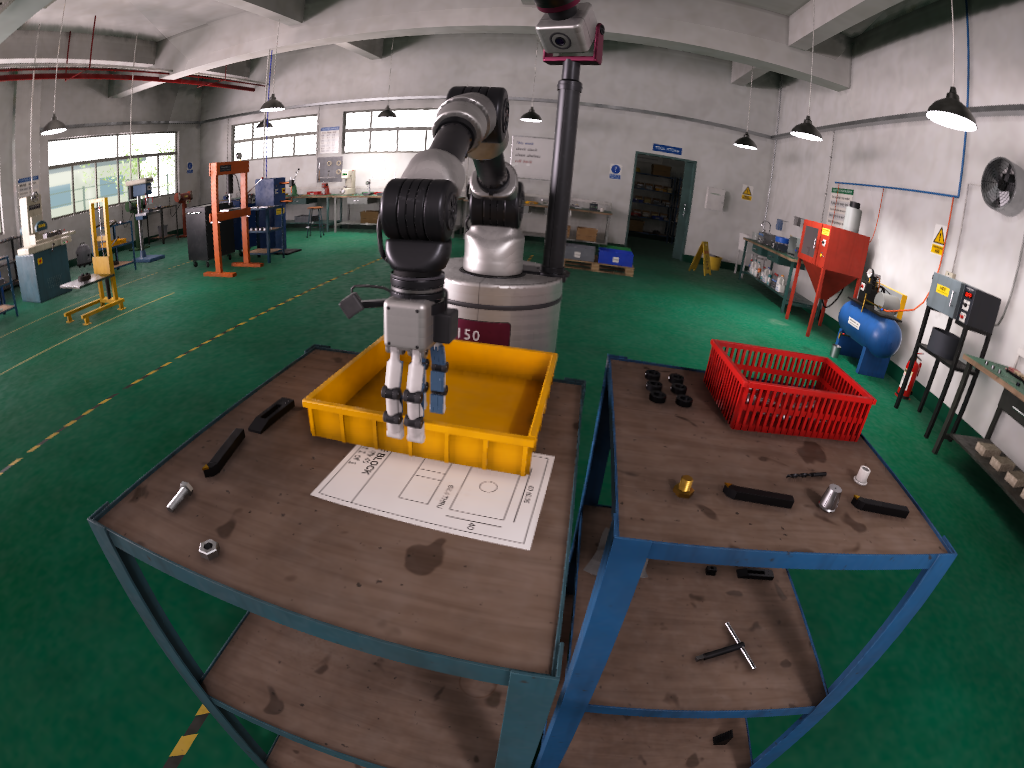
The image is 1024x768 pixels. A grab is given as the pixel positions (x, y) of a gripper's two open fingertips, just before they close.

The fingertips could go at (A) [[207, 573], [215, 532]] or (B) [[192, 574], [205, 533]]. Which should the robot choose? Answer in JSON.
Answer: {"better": "A", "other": "slips"}

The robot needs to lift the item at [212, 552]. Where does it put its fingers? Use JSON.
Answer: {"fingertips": [[193, 558], [229, 545]]}

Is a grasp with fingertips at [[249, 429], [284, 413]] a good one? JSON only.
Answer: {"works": false, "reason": "too_narrow"}

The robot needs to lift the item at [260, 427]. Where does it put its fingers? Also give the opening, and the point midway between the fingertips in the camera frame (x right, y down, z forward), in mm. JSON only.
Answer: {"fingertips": [[251, 417], [283, 425]], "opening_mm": 73, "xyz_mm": [-413, 63, 735]}

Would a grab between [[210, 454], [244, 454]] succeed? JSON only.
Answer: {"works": true}

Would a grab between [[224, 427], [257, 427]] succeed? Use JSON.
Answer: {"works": false, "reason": "misses"}

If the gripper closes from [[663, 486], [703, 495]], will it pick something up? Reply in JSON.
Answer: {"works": true}

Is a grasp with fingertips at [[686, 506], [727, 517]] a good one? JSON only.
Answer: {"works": false, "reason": "misses"}

